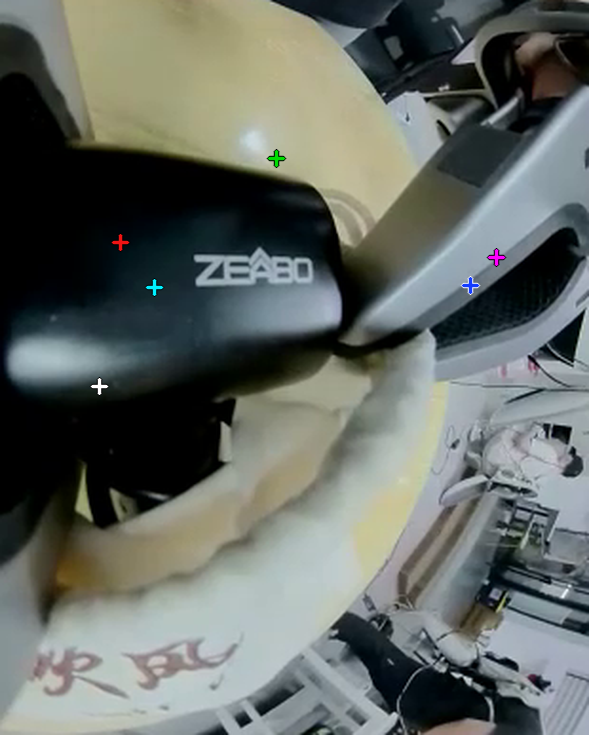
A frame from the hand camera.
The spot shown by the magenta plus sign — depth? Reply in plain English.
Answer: The estimated depth of the spot shown by the magenta plus sign from the camera is 0.073 meters.
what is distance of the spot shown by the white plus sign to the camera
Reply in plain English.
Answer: Along the camera's viewing axis, the spot shown by the white plus sign is 0.079 meters out.
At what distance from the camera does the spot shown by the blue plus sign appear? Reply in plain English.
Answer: The range from the camera to the spot shown by the blue plus sign is 0.080 meters.
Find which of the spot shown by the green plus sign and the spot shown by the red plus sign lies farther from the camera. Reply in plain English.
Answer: Between the spot shown by the green plus sign and the spot shown by the red plus sign, the one lying at greater depth is the spot shown by the green plus sign.
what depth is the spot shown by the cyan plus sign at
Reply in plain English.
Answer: The photo places the spot shown by the cyan plus sign at a depth of 0.080 meters.
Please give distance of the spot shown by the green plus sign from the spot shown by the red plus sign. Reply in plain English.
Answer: The actual distance between the spot shown by the green plus sign and the spot shown by the red plus sign is close to 0.124 meters.
